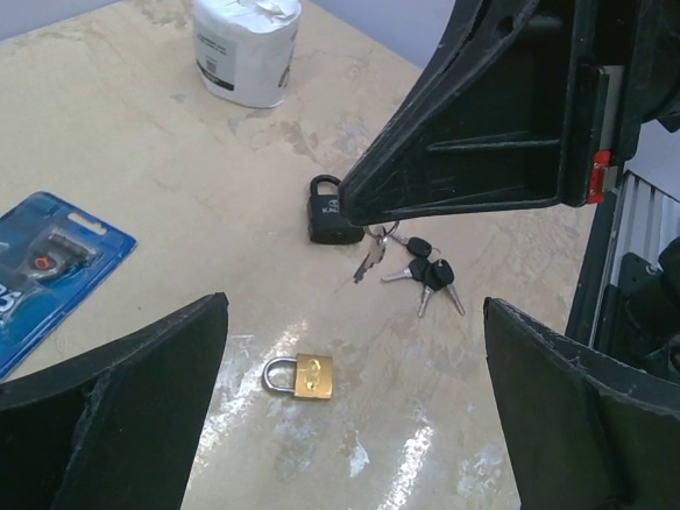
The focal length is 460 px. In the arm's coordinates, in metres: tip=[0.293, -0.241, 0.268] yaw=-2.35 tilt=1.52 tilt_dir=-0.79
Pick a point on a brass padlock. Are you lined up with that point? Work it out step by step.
Brass padlock: pixel (313, 379)
Going straight down, the gripper lands at: (274, 472)
Error right in the image ≈ 0.022 m
Error up in the image ≈ 0.070 m
Image right, in the arm's axes = (cos(yaw), sin(yaw)) = (cos(-2.35), sin(-2.35)) = (-0.703, -0.711)
Image up, in the arm's axes = (-sin(yaw), cos(yaw)) = (0.711, -0.703)
Move = error right * image right + error up * image up = 0.022 * (-0.703, -0.711) + 0.070 * (0.711, -0.703) = (0.034, -0.065) m
New position = tip + move = (0.293, -0.241) + (0.034, -0.065) = (0.327, -0.306) m
Length of the move = sqrt(0.034^2 + (-0.065)^2) = 0.073 m
Lined up (within 0.02 m)? 0.073 >= 0.02, so no
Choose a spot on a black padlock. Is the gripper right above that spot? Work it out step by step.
Black padlock: pixel (328, 227)
Going straight down, the gripper lands at: (274, 472)
Error right in the image ≈ 0.021 m
Error up in the image ≈ 0.218 m
Image right, in the arm's axes = (cos(yaw), sin(yaw)) = (cos(-2.35), sin(-2.35)) = (-0.703, -0.711)
Image up, in the arm's axes = (-sin(yaw), cos(yaw)) = (0.711, -0.703)
Move = error right * image right + error up * image up = 0.021 * (-0.703, -0.711) + 0.218 * (0.711, -0.703) = (0.140, -0.168) m
New position = tip + move = (0.293, -0.241) + (0.140, -0.168) = (0.433, -0.409) m
Length of the move = sqrt(0.140^2 + (-0.168)^2) = 0.219 m
Lined up (within 0.02 m)? 0.219 >= 0.02, so no
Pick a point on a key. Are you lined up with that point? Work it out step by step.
Key: pixel (416, 268)
Going straight down, the gripper lands at: (274, 472)
Error right in the image ≈ 0.122 m
Error up in the image ≈ 0.204 m
Image right, in the arm's axes = (cos(yaw), sin(yaw)) = (cos(-2.35), sin(-2.35)) = (-0.703, -0.711)
Image up, in the arm's axes = (-sin(yaw), cos(yaw)) = (0.711, -0.703)
Move = error right * image right + error up * image up = 0.122 * (-0.703, -0.711) + 0.204 * (0.711, -0.703) = (0.059, -0.230) m
New position = tip + move = (0.293, -0.241) + (0.059, -0.230) = (0.352, -0.471) m
Length of the move = sqrt(0.059^2 + (-0.230)^2) = 0.237 m
Lined up (within 0.02 m)? 0.237 >= 0.02, so no
